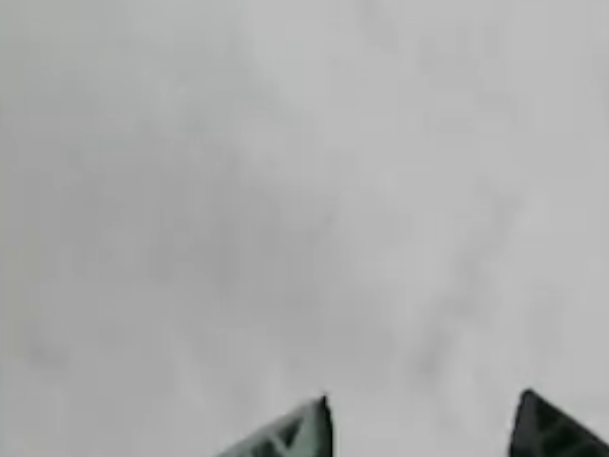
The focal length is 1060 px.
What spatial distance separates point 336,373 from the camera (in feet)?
0.55

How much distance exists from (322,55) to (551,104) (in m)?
0.04

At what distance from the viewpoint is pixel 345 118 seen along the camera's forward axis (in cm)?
16.7

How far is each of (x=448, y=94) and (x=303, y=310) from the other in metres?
0.04

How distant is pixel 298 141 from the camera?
0.17 m

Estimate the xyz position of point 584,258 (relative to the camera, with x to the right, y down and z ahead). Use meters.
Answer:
(0.044, 0.005, 0.163)

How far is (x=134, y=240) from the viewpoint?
170 millimetres

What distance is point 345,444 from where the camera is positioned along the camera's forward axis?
6.60 inches

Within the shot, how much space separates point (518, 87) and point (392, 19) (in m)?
0.02

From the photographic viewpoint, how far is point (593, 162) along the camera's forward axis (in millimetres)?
163

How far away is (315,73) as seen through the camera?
0.17 m

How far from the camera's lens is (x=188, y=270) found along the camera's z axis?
0.17 meters

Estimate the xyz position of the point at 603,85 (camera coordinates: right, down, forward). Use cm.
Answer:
(4.6, -2.2, 16.3)

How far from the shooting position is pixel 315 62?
167mm

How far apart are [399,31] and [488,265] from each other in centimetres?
3.9

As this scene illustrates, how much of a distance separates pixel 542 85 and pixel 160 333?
0.235 feet

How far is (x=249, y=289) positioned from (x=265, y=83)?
0.107 ft

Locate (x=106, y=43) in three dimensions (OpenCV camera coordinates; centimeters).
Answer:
(-3.1, -2.9, 17.0)
